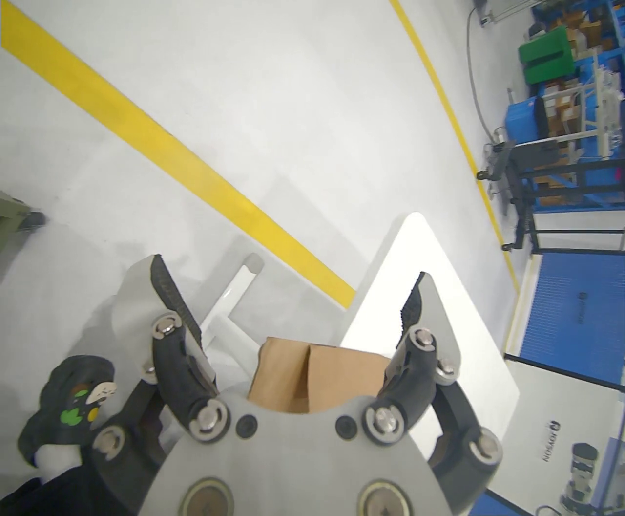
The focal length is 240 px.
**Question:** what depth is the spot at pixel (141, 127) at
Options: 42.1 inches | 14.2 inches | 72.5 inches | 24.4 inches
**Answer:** 24.4 inches

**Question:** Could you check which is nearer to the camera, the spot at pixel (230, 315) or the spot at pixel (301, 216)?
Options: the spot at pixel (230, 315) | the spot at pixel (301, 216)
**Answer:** the spot at pixel (230, 315)

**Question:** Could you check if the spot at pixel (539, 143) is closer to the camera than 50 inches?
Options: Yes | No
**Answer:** No

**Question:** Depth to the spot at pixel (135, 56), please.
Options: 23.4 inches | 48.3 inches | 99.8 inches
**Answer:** 23.4 inches

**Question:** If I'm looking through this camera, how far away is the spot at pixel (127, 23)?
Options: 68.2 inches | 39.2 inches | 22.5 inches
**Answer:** 22.5 inches

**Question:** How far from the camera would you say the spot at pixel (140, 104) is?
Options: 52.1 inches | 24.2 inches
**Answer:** 24.2 inches

